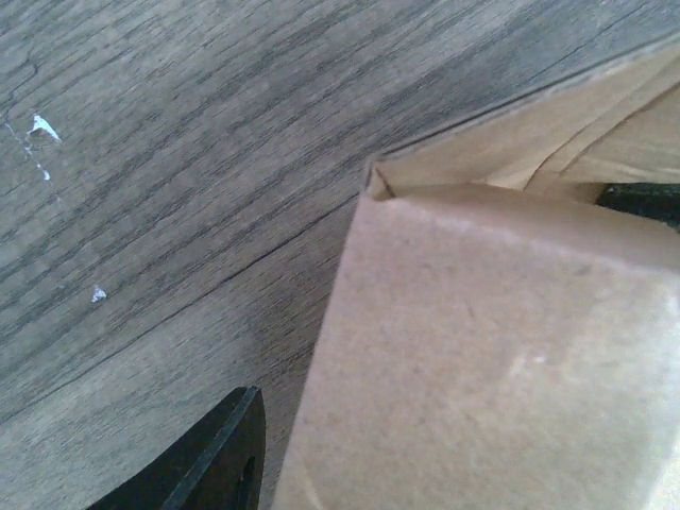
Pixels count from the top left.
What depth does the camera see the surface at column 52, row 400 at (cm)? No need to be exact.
16

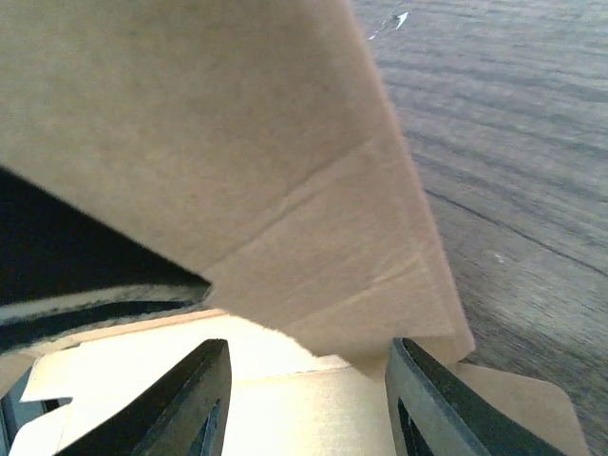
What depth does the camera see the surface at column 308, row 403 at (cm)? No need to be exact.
14

